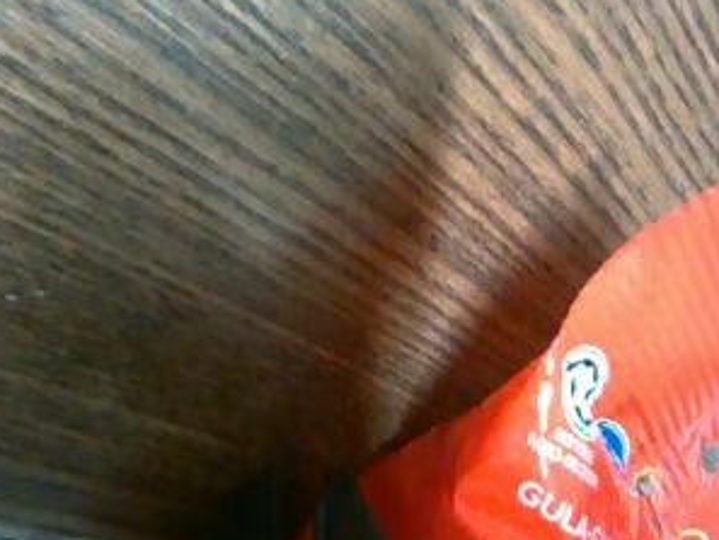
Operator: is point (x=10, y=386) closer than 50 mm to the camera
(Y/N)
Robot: N
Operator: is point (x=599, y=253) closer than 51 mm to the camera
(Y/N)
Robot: N
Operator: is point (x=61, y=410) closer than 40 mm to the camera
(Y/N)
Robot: N
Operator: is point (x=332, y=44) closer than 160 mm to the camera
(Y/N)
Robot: Y
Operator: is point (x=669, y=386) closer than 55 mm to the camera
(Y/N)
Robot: N
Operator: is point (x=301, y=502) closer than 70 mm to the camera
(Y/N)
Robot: N
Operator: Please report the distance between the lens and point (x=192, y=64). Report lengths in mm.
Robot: 68 mm
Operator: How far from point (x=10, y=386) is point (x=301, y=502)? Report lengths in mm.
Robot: 44 mm
